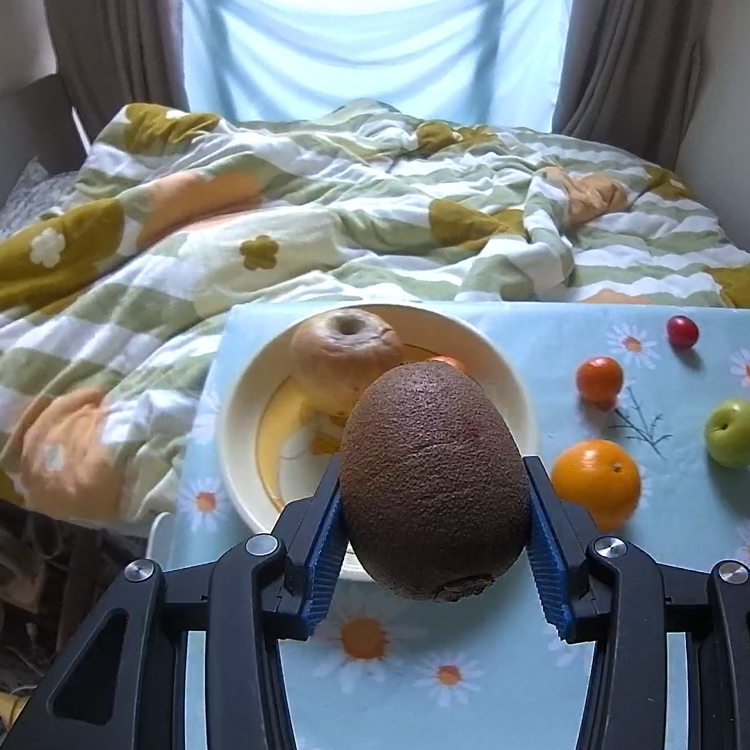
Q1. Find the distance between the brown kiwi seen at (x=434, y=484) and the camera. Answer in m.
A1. 0.091 metres

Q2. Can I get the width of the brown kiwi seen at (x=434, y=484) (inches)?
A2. 1.8 inches

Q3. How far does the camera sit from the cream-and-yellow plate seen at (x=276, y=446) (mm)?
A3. 266 millimetres

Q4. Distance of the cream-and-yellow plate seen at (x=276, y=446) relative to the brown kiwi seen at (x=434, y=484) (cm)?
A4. 20.7 centimetres

